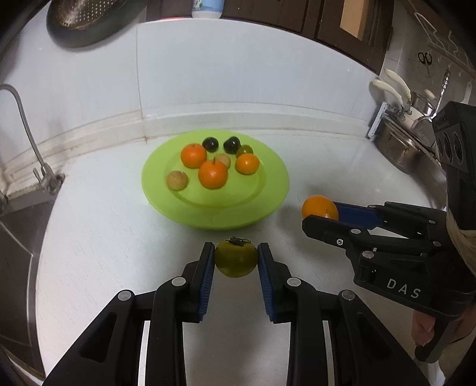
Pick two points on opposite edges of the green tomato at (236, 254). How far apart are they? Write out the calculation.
True size ≈ 2.7 cm
Opposite edges: (236, 237), (236, 278)
Size in the image = 278 - 237 = 41 px
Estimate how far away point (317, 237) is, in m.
0.13
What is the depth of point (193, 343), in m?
0.13
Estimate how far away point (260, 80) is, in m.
0.33
